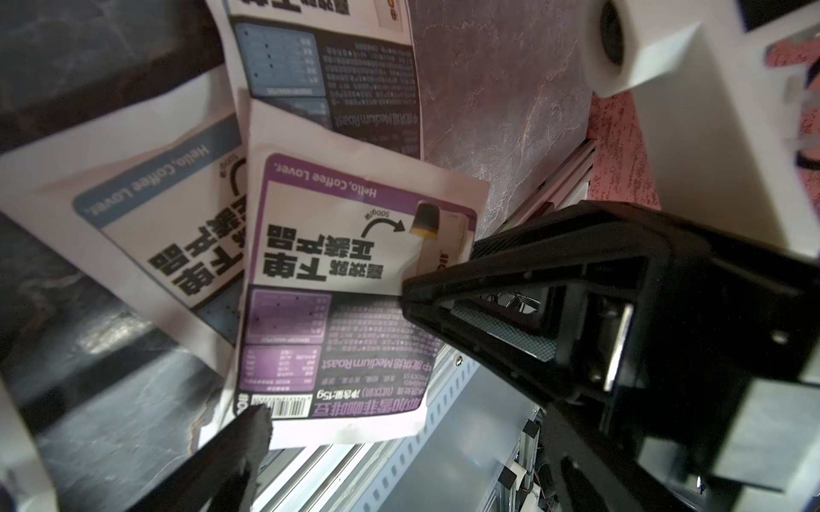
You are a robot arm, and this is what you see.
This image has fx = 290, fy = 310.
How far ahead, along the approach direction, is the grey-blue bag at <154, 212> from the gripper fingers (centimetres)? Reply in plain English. The forward offset of the grey-blue bag at <154, 212> from the gripper's fingertips along the gripper's pointing direction is 1.9 centimetres.
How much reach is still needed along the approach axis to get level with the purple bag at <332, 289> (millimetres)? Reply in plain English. The approach depth from the fingertips to the purple bag at <332, 289> is about 28 millimetres.
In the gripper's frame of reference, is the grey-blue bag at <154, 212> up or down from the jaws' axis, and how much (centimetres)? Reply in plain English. In the gripper frame, the vertical correction needed to align with the grey-blue bag at <154, 212> is 6.0 centimetres up.
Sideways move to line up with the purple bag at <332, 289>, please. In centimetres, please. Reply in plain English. The lateral move that lines the hand up with the purple bag at <332, 289> is 2.8 centimetres left.
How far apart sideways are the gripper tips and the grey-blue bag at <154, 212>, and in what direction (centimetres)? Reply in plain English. Laterally, the grey-blue bag at <154, 212> lies away from the gripper tips by 7.5 centimetres left.
